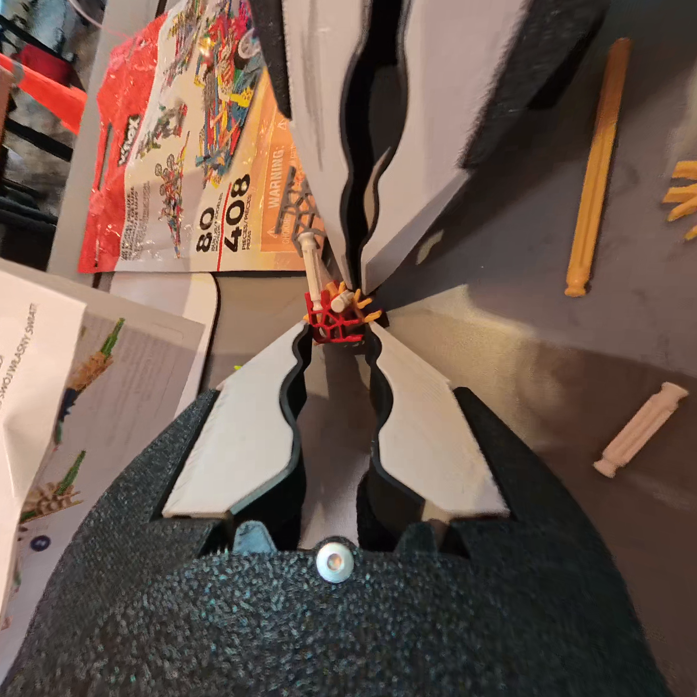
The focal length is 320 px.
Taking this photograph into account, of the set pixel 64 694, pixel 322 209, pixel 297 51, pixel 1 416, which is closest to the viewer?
pixel 64 694

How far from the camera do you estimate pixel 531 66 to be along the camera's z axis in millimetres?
70

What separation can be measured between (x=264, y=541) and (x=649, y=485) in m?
0.115

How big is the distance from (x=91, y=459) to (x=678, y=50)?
0.874ft

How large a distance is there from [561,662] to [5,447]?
4.27 inches

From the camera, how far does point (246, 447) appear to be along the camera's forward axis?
7.5 centimetres

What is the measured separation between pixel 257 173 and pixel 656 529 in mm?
235

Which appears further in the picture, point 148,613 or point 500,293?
point 500,293

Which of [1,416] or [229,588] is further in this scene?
[1,416]

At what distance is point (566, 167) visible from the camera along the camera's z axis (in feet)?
0.398

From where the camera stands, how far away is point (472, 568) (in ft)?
0.164

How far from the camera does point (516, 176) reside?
0.130 meters

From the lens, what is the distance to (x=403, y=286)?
15.0cm

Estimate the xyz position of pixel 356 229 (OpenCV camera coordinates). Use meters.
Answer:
(0.003, -0.045, 0.123)

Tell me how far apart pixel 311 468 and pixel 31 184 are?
15.283ft

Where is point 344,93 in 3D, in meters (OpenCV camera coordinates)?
(-0.001, -0.071, 0.092)

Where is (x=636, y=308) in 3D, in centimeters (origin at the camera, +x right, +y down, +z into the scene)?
(9.3, -1.2, 10.6)

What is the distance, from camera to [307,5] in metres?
0.084

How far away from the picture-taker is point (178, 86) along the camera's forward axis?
265 mm

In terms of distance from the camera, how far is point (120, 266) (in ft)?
0.971

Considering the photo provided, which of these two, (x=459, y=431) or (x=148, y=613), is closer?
(x=148, y=613)

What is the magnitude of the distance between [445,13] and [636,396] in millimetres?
116

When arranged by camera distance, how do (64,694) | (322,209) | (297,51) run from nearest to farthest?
(64,694), (297,51), (322,209)
